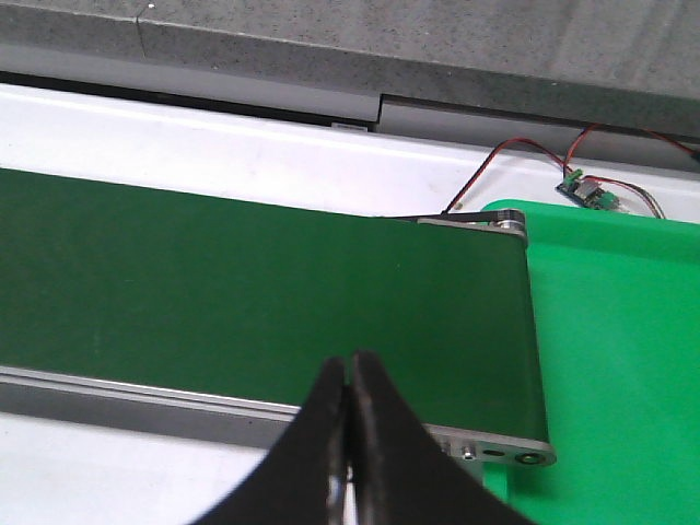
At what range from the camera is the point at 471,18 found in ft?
1.75

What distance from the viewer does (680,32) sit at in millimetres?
545

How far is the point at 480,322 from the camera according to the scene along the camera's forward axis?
33.3cm

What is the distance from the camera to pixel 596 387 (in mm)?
380

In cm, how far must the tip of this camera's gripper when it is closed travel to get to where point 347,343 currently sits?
20.2

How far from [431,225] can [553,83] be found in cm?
19.9

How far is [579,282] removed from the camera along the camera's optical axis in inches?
17.37

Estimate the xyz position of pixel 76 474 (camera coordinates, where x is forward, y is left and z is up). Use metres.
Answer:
(0.322, 0.160, -0.133)

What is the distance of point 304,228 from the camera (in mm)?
372

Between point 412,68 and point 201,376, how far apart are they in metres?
0.33

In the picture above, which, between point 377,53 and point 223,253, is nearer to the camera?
point 223,253

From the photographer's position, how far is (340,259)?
0.36 m

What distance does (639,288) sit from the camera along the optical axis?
44.2cm

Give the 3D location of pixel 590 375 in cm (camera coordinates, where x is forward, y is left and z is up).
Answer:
(38.6, -17.3, -8.9)

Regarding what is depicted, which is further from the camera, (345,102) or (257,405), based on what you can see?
(345,102)

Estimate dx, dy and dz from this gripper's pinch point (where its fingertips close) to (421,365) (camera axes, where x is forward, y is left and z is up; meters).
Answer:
(0.195, -0.040, -0.035)

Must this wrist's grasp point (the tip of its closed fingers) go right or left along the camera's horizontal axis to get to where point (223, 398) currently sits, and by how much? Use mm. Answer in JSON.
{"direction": "left", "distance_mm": 69}

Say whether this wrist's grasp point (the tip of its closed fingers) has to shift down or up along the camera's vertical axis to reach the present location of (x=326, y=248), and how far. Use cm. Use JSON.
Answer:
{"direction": "up", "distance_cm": 3.3}

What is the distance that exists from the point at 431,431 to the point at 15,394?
0.24 meters

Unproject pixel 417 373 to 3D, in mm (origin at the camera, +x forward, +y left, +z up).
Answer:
(308, -40, -71)

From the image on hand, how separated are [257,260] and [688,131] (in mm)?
410

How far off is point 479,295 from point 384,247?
0.07m

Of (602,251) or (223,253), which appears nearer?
(223,253)

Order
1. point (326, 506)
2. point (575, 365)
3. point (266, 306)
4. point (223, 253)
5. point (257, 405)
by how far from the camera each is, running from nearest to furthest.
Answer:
1. point (326, 506)
2. point (257, 405)
3. point (266, 306)
4. point (223, 253)
5. point (575, 365)

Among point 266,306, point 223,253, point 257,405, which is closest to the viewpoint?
point 257,405

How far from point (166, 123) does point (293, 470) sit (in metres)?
0.52

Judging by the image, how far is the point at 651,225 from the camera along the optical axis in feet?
1.48
